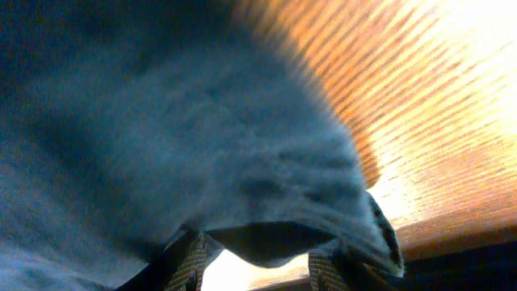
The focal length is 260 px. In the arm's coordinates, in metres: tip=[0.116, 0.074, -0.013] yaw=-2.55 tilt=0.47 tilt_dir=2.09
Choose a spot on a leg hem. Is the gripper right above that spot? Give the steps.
Leg hem: pixel (291, 230)
Spot straight below the gripper: (255, 238)
Error right in the image ~ 0.012 m
Error up in the image ~ 0.007 m
Image right, in the arm's axes = (cos(yaw), sin(yaw)) = (cos(-2.55), sin(-2.55)) = (-0.830, -0.558)
Image up, in the arm's axes = (-sin(yaw), cos(yaw)) = (0.558, -0.830)
Move = error right * image right + error up * image up = 0.012 * (-0.830, -0.558) + 0.007 * (0.558, -0.830) = (-0.006, -0.013) m
New position = tip + move = (0.116, 0.074) + (-0.006, -0.013) = (0.110, 0.061) m
Length of the move = sqrt((-0.006)**2 + (-0.013)**2) = 0.014 m
Lined up (within 0.02 m)? 0.014 < 0.02, so yes
